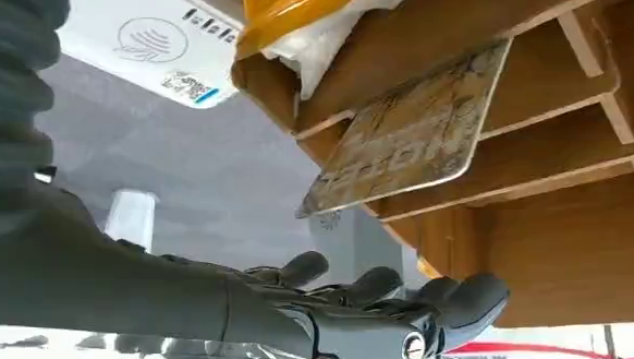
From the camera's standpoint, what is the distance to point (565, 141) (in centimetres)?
13.9

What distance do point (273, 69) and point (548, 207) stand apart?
14.0 cm

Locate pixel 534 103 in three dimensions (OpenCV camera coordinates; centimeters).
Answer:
(6.0, -2.1, 12.4)

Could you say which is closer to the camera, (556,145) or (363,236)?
(556,145)

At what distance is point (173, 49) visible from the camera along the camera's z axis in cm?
21.4

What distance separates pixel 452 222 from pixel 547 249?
0.147ft

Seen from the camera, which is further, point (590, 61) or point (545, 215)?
point (545, 215)

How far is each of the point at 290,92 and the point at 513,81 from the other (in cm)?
7.9

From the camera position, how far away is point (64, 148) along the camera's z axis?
2353mm

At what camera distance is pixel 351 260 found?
1.265 m

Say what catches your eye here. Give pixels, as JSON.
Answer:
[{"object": "leaning card", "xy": [411, 132]}]

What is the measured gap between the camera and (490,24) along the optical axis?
11.3 centimetres

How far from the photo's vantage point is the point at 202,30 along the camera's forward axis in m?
0.200

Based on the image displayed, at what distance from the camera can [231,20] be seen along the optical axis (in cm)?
19.4

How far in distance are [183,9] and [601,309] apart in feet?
0.677

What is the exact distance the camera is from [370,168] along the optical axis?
4.48 inches

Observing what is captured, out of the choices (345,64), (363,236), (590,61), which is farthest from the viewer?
(363,236)

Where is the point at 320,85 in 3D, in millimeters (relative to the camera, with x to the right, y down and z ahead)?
(2, -33, 165)
